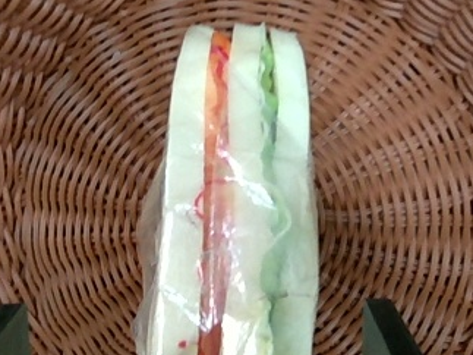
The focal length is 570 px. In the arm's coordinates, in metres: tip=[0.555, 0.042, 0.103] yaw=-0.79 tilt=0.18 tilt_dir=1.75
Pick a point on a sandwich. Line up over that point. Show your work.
Sandwich: pixel (235, 254)
Spot straight below the gripper: (192, 283)
Gap right in the image ≈ 0.011 m
Gap up in the image ≈ 0.007 m
Image right, in the arm's axes = (cos(yaw), sin(yaw)) = (cos(-0.79), sin(-0.79)) = (0.704, -0.710)
Image up, in the arm's axes = (-sin(yaw), cos(yaw)) = (0.710, 0.704)
Move = gap right · image right + gap up · image up = 0.011 · (0.704, -0.710) + 0.007 · (0.710, 0.704) = (0.013, -0.003) m
Goal = tip + move = (0.555, 0.042) + (0.013, -0.003) = (0.568, 0.039) m
Distance to move = √(0.013² + (-0.003)²) = 0.013 m
Lined up to begin with (within 0.02 m)? 0.013 < 0.02, so yes
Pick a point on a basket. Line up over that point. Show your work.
Basket: pixel (27, 122)
Spot straight below the gripper: (192, 283)
Gap right in the image ≈ -0.102 m
Gap up in the image ≈ 0.036 m
Image right, in the arm's axes = (cos(yaw), sin(yaw)) = (cos(-0.79), sin(-0.79)) = (0.704, -0.710)
Image up, in the arm's axes = (-sin(yaw), cos(yaw)) = (0.710, 0.704)
Move = gap right · image right + gap up · image up = -0.102 · (0.704, -0.710) + 0.036 · (0.710, 0.704) = (-0.046, 0.098) m
Goal = tip + move = (0.555, 0.042) + (-0.046, 0.098) = (0.509, 0.140) m
Distance to move = √((-0.046)² + 0.098²) = 0.108 m
Lined up to begin with (within 0.02 m)? 0.108 ≥ 0.02, so no
